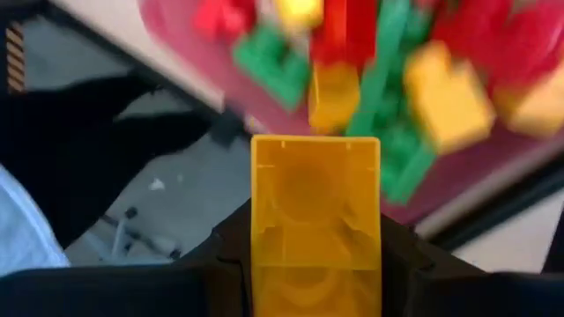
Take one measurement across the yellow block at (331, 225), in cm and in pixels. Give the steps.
True span ≈ 3.2 cm
Edges: (250, 225), (380, 225)
Span in the image = 380 − 250 = 130 px
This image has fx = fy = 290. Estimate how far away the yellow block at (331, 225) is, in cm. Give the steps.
Distance from the camera = focal length × true span ÷ span in the image = 290 × 3.2 ÷ 130 = 7.1 cm
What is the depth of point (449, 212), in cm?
28.6
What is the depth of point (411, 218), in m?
0.28
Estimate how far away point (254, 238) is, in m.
0.07
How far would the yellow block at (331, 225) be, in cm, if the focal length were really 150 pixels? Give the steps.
Distance from the camera = focal length × true span ÷ span in the image = 150 × 3.2 ÷ 130 = 3.7 cm
